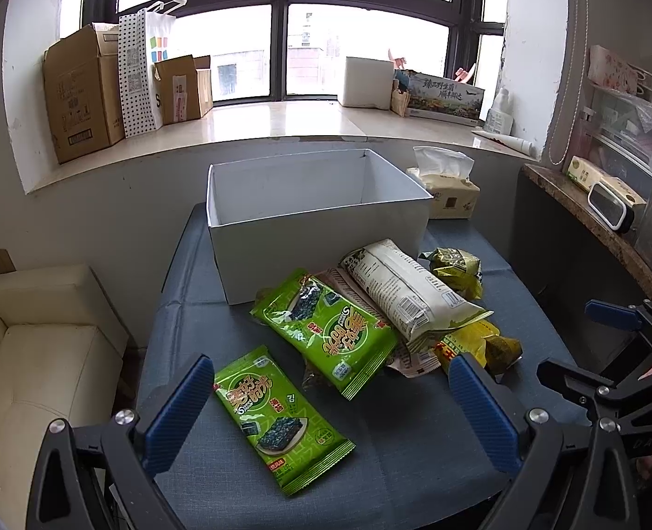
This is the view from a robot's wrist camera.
distance camera the spot at (348, 516)
(a) 673 millimeters (b) 343 millimeters (c) 89 millimeters (d) 175 millimeters
Answer: (d)
Could you tell me how far apart the spot at (326, 190) and the spot at (181, 169) really are?
(a) 307 millimeters (b) 1701 millimeters (c) 961 millimeters (d) 543 millimeters
Answer: (a)
Depth to the spot at (463, 429), please.
(a) 508 millimeters (b) 1096 millimeters (c) 236 millimeters (d) 109 millimeters
Answer: (c)
So how far away from us is the spot at (277, 400) in this picture?
(a) 251 millimeters (b) 124 millimeters
Answer: (a)
distance camera the spot at (310, 297)
(a) 153 millimeters (b) 295 millimeters (c) 1094 millimeters (d) 568 millimeters
Answer: (b)
How far is it from the spot at (348, 516) over to the spot at (463, 429)?
(a) 274 millimeters (b) 146 millimeters
Answer: (b)
